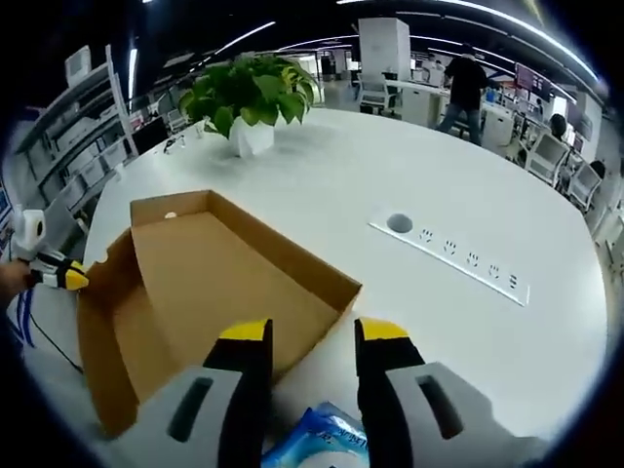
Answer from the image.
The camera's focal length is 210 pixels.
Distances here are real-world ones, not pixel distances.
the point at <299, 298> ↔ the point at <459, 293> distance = 0.20 metres
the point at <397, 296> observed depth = 0.21 metres
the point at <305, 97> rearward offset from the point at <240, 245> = 0.19 metres
